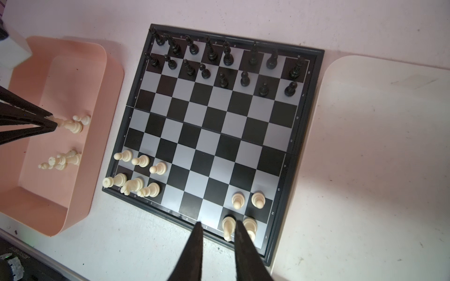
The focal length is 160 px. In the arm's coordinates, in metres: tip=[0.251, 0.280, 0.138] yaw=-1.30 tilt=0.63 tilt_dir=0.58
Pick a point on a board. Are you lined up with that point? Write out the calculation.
Board: at (219, 126)
Spot straight below the gripper: (233, 194)
Error right in the image ≈ -0.017 m
Error up in the image ≈ 0.080 m
Image right, in the arm's axes = (cos(yaw), sin(yaw)) = (cos(-1.30), sin(-1.30)) = (0.267, -0.964)
Image up, in the arm's axes = (-sin(yaw), cos(yaw)) = (0.964, 0.267)
Move = error right · image right + error up · image up = -0.017 · (0.267, -0.964) + 0.080 · (0.964, 0.267) = (0.073, 0.038) m
Target = tip + move = (0.251, 0.280) + (0.073, 0.038) = (0.324, 0.318) m
Distance to move = √(0.073² + 0.038²) = 0.082 m
Lined up (within 0.02 m)? 0.082 ≥ 0.02, so no
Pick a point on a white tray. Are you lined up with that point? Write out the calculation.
White tray: at (377, 146)
Spot straight below the gripper: (233, 194)
Error right in the image ≈ 0.170 m
Error up in the image ≈ 0.053 m
Image right, in the arm's axes = (cos(yaw), sin(yaw)) = (cos(-1.30), sin(-1.30)) = (0.267, -0.964)
Image up, in the arm's axes = (-sin(yaw), cos(yaw)) = (0.964, 0.267)
Move = error right · image right + error up · image up = 0.170 · (0.267, -0.964) + 0.053 · (0.964, 0.267) = (0.096, -0.150) m
Target = tip + move = (0.251, 0.280) + (0.096, -0.150) = (0.347, 0.130) m
Distance to move = √(0.096² + (-0.150)²) = 0.178 m
Lined up (within 0.02 m)? 0.178 ≥ 0.02, so no
